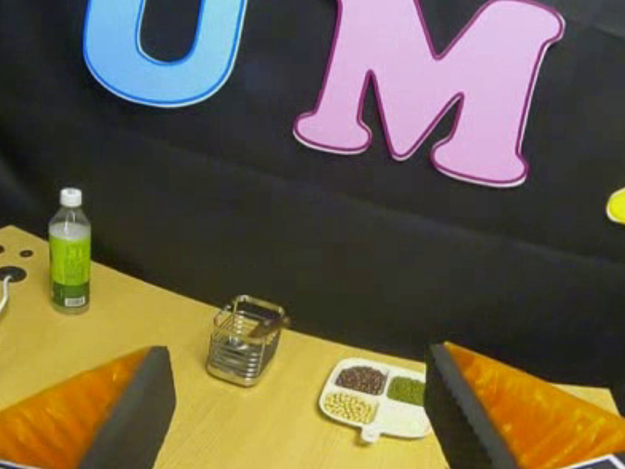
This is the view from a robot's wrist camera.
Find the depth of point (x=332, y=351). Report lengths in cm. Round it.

77 cm

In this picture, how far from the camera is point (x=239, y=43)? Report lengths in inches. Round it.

29 in

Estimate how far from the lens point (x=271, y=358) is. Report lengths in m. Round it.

0.71 m

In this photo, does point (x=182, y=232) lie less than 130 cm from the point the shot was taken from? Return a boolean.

True

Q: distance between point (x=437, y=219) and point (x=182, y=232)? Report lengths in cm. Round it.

42 cm

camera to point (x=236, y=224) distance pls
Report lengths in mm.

834 mm

